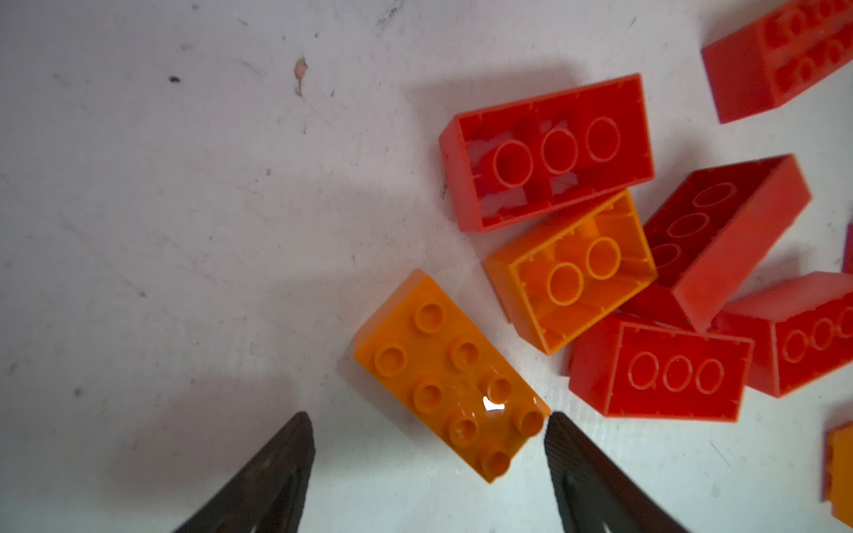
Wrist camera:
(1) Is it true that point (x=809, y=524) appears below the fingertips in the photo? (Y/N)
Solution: Y
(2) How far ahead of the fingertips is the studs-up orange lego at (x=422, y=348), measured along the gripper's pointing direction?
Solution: 1 cm
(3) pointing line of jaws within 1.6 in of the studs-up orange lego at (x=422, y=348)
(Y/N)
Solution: Y
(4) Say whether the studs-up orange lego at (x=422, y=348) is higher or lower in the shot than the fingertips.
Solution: higher
